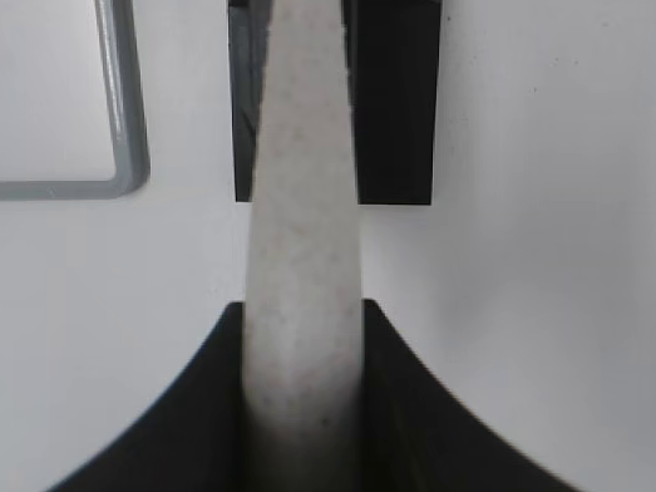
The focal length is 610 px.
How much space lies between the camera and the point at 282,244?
9.1cm

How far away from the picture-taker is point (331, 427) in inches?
3.42

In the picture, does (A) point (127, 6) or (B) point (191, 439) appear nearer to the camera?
(B) point (191, 439)

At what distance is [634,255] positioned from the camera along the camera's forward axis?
253 millimetres

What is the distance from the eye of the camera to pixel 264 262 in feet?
0.301

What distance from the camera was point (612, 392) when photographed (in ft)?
0.898

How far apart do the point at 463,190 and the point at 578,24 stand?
0.072m

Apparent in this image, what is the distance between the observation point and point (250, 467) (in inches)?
3.50

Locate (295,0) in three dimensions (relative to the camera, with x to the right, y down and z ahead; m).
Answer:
(-0.006, -0.042, 0.105)

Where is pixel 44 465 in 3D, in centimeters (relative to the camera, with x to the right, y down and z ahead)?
(-13.8, 10.7, 30.3)

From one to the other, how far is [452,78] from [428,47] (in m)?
0.016

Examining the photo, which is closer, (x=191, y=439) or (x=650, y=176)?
(x=191, y=439)

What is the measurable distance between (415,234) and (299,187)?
167mm

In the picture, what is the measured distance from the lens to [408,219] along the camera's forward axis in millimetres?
253

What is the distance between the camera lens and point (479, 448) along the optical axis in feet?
0.242

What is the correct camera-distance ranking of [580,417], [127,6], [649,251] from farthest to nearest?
[580,417], [649,251], [127,6]

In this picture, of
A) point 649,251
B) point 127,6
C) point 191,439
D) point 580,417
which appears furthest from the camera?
point 580,417

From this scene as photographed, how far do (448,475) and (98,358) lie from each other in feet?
0.805

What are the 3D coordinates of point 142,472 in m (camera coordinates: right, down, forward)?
(-0.020, 0.025, 0.068)

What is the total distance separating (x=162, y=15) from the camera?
231 mm

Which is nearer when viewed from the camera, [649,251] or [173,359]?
[649,251]

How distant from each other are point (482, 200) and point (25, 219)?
0.629 feet

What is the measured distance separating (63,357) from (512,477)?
258mm
